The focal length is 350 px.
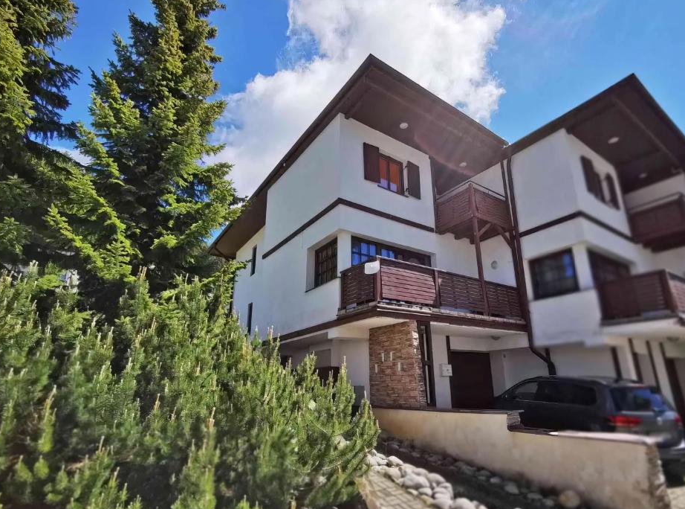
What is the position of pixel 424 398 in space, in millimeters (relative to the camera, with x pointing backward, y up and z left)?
(-7885, -3264, -1869)

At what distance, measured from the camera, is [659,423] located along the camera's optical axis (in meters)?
3.34

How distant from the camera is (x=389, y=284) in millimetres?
7829

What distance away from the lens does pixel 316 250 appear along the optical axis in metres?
10.9

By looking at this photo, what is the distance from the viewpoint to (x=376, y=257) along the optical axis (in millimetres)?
7942

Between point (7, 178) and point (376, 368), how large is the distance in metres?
8.57

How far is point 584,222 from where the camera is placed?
193 inches

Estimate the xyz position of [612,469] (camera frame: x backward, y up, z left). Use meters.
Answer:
(-3.53, -2.19, -2.76)

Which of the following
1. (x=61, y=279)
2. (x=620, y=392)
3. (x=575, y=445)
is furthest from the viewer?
(x=61, y=279)

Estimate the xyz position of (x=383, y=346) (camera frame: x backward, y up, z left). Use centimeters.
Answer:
(-881, -233, -105)

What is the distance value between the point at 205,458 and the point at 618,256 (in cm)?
551

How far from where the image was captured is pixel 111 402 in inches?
148

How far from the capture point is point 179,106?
738 centimetres

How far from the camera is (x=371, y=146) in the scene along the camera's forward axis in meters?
10.8

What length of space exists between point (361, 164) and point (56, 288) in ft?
25.2

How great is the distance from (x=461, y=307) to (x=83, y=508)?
25.8 feet

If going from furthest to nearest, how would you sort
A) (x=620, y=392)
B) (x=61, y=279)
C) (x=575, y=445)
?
(x=61, y=279) → (x=575, y=445) → (x=620, y=392)

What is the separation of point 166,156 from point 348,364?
677 centimetres

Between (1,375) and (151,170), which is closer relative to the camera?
(1,375)

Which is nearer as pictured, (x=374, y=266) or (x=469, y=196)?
(x=374, y=266)

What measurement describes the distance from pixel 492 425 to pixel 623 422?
2.54m

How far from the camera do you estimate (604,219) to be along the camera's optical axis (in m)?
4.94

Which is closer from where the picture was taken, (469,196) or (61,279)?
(61,279)
